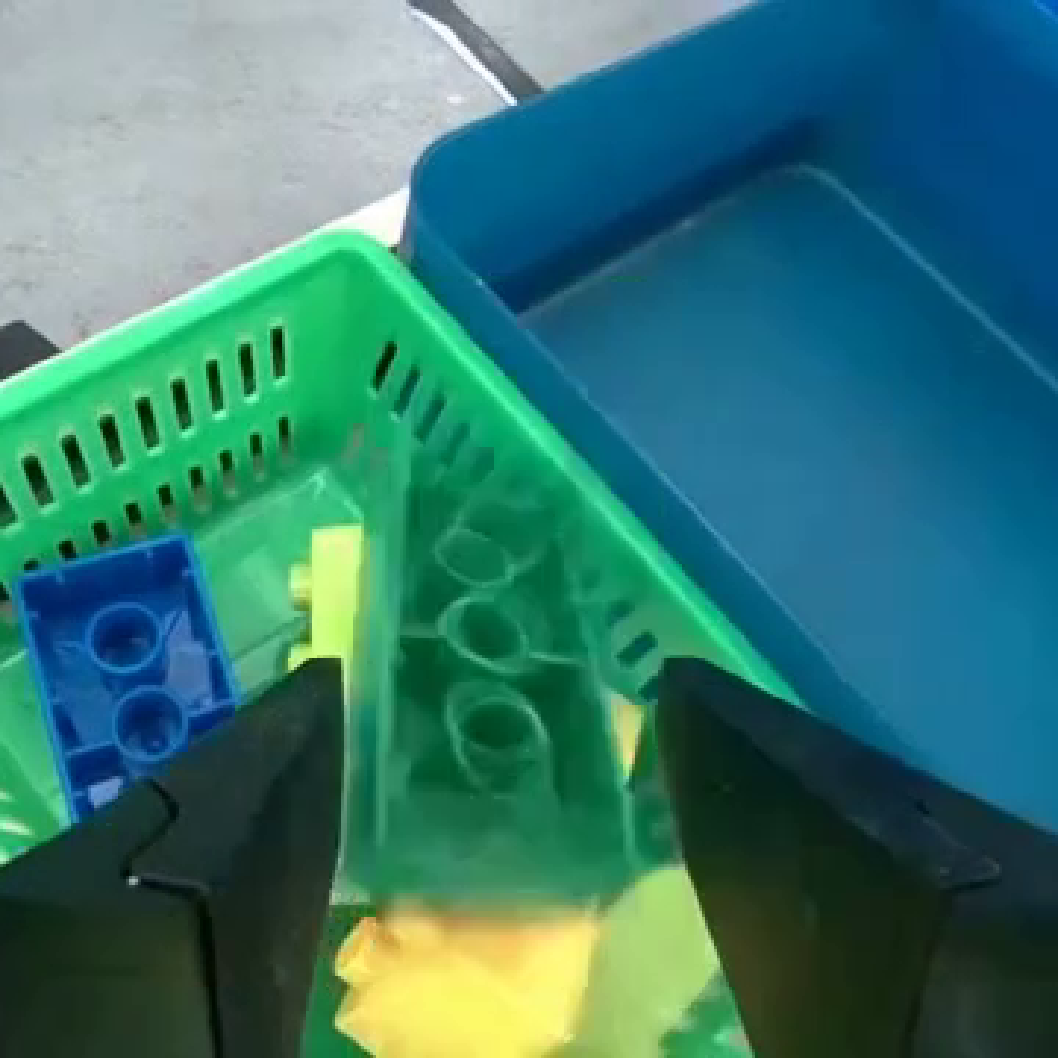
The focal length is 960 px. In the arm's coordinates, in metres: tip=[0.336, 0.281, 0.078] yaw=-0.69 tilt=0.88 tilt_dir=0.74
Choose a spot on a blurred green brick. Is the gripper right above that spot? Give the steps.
Blurred green brick: at (483, 633)
Where the gripper would land: (482, 753)
Error right in the image ~ 0.002 m
Error up in the image ~ 0.020 m
Image right, in the arm's axes = (cos(yaw), sin(yaw)) = (cos(-0.69), sin(-0.69)) = (0.771, -0.637)
Image up, in the arm's axes = (-sin(yaw), cos(yaw)) = (0.637, 0.771)
Move = error right * image right + error up * image up = 0.002 * (0.771, -0.637) + 0.020 * (0.637, 0.771) = (0.014, 0.014) m
Goal = tip + move = (0.336, 0.281) + (0.014, 0.014) = (0.350, 0.295) m
Length of the move = sqrt(0.014**2 + 0.014**2) = 0.01980 m
Lined up (within 0.02 m)? 0.01980 < 0.02, so yes
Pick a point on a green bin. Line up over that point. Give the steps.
Green bin: at (13, 471)
Where the gripper would land: (482, 753)
Error right in the image ~ -0.073 m
Error up in the image ~ 0.050 m
Image right, in the arm's axes = (cos(yaw), sin(yaw)) = (cos(-0.69), sin(-0.69)) = (0.771, -0.637)
Image up, in the arm's axes = (-sin(yaw), cos(yaw)) = (0.637, 0.771)
Move = error right * image right + error up * image up = -0.073 * (0.771, -0.637) + 0.050 * (0.637, 0.771) = (-0.024, 0.085) m
Goal = tip + move = (0.336, 0.281) + (-0.024, 0.085) = (0.312, 0.366) m
Length of the move = sqrt((-0.024)**2 + 0.085**2) = 0.088 m
Lined up to begin with (within 0.02 m)? 0.088 >= 0.02, so no
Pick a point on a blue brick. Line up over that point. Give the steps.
Blue brick: at (124, 662)
Where the gripper would land: (482, 753)
Error right in the image ~ -0.054 m
Error up in the image ~ 0.027 m
Image right, in the arm's axes = (cos(yaw), sin(yaw)) = (cos(-0.69), sin(-0.69)) = (0.771, -0.637)
Image up, in the arm's axes = (-sin(yaw), cos(yaw)) = (0.637, 0.771)
Move = error right * image right + error up * image up = -0.054 * (0.771, -0.637) + 0.027 * (0.637, 0.771) = (-0.024, 0.055) m
Goal = tip + move = (0.336, 0.281) + (-0.024, 0.055) = (0.312, 0.336) m
Length of the move = sqrt((-0.024)**2 + 0.055**2) = 0.060 m
Lined up to begin with (within 0.02 m)? 0.060 >= 0.02, so no
